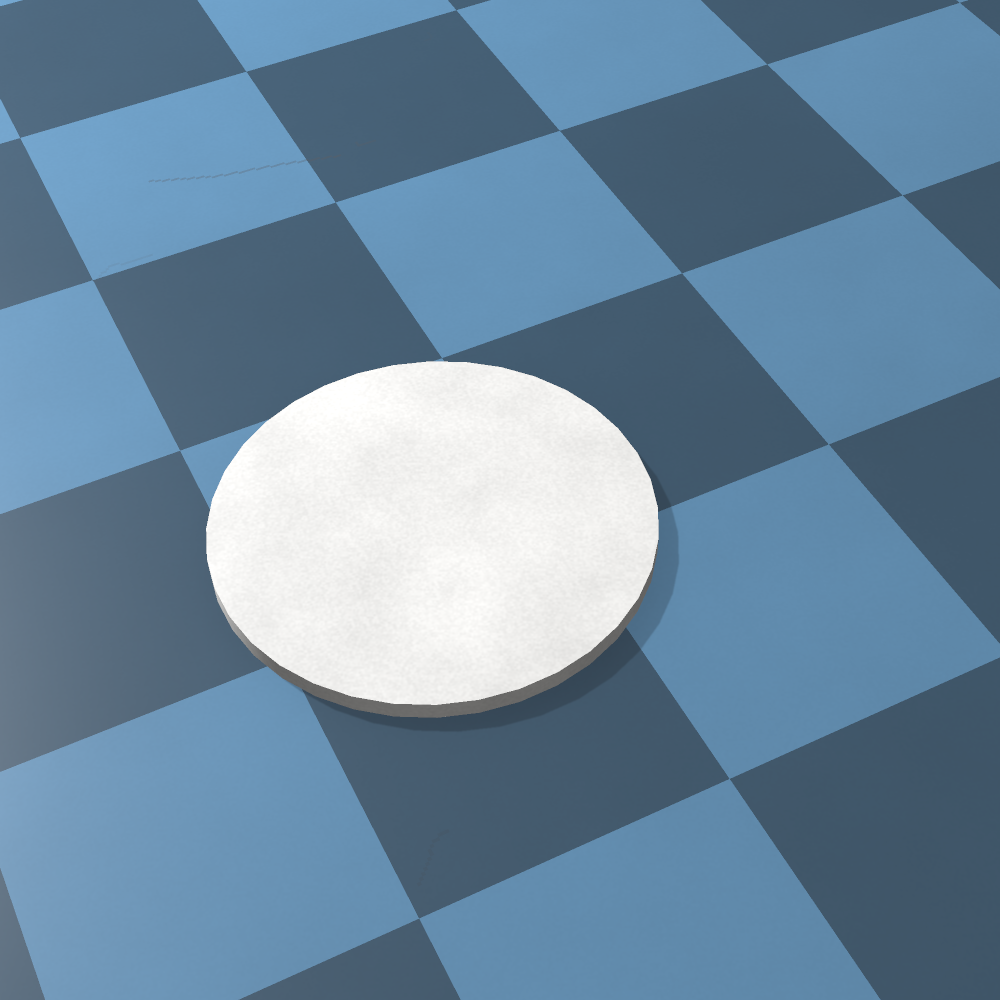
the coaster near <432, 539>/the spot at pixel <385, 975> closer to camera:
spot at pixel <385, 975>
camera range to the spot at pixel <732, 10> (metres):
0.460
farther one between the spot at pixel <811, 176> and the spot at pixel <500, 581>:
spot at pixel <811, 176>
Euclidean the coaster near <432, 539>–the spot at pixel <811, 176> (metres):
0.143
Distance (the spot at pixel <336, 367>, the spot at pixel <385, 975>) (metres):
0.141
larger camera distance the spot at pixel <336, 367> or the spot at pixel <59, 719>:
spot at pixel <336, 367>
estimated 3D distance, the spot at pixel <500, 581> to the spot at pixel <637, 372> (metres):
0.066
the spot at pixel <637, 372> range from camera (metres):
0.371
